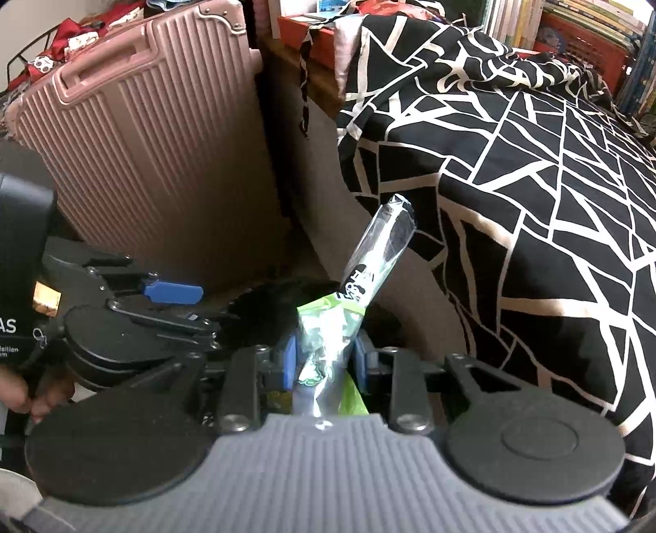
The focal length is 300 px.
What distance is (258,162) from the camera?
59.0cm

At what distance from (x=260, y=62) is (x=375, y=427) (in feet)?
1.82

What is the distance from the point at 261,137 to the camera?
547 millimetres

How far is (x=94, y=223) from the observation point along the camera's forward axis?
1.671ft

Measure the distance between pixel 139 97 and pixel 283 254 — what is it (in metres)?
0.56

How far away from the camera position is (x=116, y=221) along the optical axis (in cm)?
53.6

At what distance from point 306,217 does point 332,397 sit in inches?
28.45

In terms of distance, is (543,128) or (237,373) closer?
(237,373)

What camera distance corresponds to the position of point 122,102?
0.37 metres

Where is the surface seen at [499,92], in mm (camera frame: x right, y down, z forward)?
(211, -202, 281)

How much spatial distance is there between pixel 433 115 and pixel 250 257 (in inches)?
25.34

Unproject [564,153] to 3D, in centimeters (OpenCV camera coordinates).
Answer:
(23.3, -10.5, 21.4)

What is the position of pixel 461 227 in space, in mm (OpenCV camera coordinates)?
(93, -23, 191)

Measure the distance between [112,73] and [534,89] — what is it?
62.8 cm

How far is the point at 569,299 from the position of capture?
0.13 meters

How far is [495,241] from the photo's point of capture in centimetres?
16.6

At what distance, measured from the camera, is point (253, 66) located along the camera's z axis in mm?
433

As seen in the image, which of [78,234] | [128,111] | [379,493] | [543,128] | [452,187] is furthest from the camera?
[78,234]

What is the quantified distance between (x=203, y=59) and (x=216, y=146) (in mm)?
173

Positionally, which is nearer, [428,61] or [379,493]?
[379,493]

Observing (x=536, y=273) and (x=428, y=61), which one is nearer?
(x=536, y=273)

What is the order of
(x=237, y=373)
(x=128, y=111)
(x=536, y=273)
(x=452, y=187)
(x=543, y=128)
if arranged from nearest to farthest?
(x=237, y=373), (x=536, y=273), (x=452, y=187), (x=543, y=128), (x=128, y=111)

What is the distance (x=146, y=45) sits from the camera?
32.3cm
